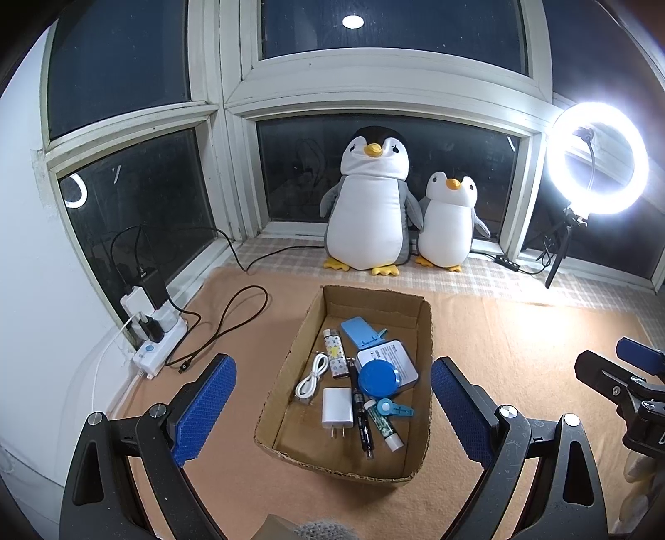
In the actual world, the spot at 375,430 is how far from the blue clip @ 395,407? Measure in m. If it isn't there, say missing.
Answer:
0.038 meters.
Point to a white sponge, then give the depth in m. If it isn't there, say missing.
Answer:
missing
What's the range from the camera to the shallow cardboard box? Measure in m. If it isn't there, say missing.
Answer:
0.294 meters.
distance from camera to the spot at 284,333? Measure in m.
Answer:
0.409 meters.
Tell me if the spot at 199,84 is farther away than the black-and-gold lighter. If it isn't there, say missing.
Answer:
missing
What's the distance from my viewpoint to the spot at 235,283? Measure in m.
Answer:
0.519 meters.
